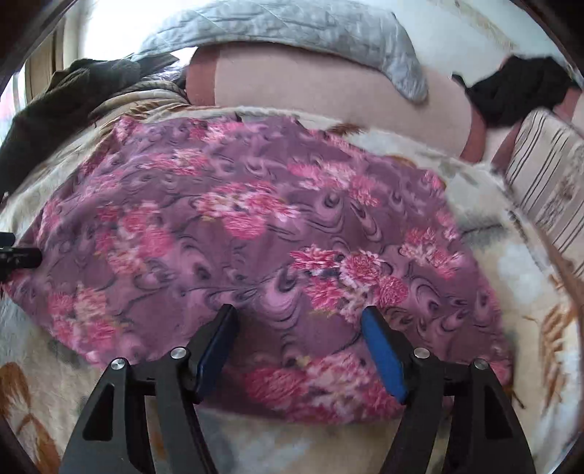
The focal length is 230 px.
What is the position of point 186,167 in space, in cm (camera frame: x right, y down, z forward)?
(-9.8, -7.4, 17.8)

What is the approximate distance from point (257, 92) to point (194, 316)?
44.3 centimetres

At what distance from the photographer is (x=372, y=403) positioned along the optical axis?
0.271 feet

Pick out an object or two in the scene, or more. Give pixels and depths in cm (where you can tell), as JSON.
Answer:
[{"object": "cloth", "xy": [255, 201], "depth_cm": 15.1}, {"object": "blanket", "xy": [511, 255]}, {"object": "pink cushion", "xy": [328, 91], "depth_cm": 36.4}, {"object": "grey quilted cover", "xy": [292, 28]}, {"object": "striped pillow", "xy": [548, 175]}, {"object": "black garment", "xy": [518, 91]}]

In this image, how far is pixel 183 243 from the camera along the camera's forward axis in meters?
0.125

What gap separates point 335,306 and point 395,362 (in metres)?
0.048

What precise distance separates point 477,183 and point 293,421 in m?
0.475

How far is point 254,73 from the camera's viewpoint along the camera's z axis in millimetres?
345

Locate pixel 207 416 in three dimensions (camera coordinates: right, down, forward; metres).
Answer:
(-0.039, 0.074, 0.074)

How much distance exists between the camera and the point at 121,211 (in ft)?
0.440

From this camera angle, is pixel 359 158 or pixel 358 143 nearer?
pixel 359 158

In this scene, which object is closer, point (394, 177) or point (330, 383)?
point (330, 383)

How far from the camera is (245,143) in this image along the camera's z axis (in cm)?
20.6

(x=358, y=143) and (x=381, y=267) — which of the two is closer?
(x=381, y=267)

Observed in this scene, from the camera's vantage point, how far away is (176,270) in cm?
11.5

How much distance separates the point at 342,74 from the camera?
0.337 m

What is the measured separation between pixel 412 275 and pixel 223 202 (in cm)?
13.7

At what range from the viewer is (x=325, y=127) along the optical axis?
318mm
